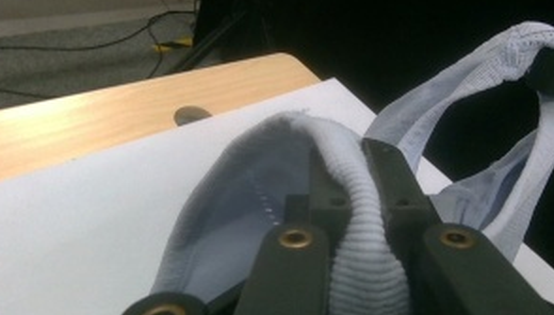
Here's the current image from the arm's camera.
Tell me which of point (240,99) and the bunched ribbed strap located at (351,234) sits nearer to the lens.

The bunched ribbed strap located at (351,234).

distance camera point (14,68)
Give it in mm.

1364 millimeters.

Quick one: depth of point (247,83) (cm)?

59.7 centimeters.

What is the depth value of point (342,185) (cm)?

9.0 centimeters.

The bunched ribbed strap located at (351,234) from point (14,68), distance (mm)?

1567 millimeters.

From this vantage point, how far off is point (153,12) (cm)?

181.4 centimeters.

